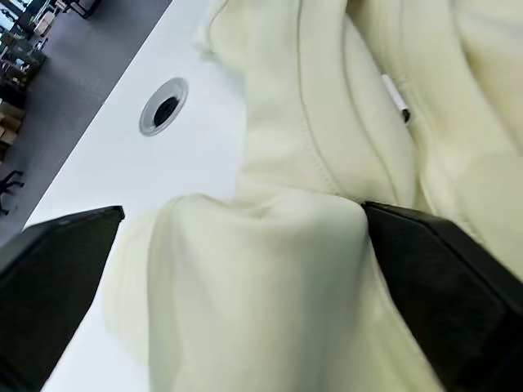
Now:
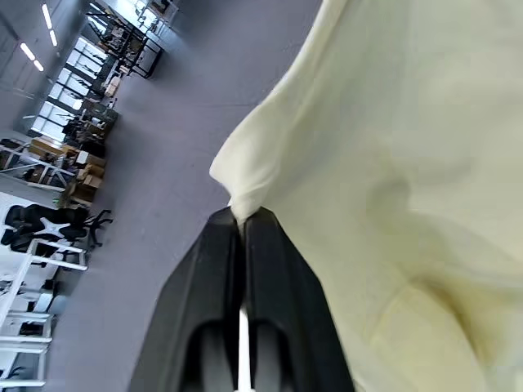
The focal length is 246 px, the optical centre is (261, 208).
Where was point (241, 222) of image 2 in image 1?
moved
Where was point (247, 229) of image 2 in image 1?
moved
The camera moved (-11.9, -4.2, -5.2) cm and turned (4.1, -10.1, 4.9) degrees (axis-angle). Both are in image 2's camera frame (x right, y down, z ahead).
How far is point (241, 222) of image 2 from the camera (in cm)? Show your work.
Match in image 1: it moved, so can't triangulate
Estimated depth ≈ 7.4 cm
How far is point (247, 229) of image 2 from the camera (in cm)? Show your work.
Match in image 1: it moved, so can't triangulate
Estimated depth ≈ 7.3 cm
